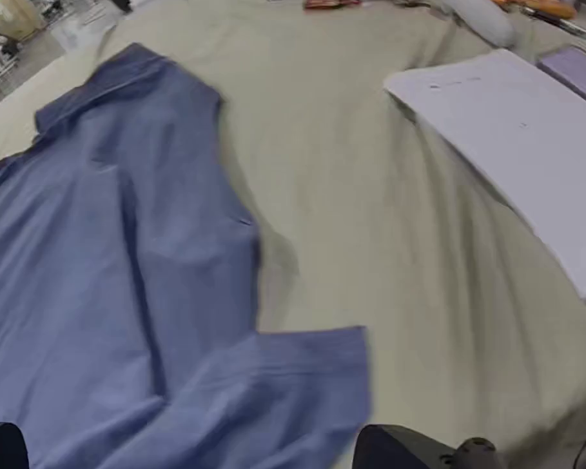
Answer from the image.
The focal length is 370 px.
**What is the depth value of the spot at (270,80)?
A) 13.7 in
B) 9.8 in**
A

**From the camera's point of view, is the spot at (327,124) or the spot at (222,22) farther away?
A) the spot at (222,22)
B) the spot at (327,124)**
A

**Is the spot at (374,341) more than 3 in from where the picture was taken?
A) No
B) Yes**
B

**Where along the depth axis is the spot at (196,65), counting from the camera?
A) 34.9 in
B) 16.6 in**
B

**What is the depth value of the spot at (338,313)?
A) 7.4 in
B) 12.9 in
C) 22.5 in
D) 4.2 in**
A

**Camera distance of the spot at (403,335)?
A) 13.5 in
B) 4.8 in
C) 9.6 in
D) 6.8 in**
D

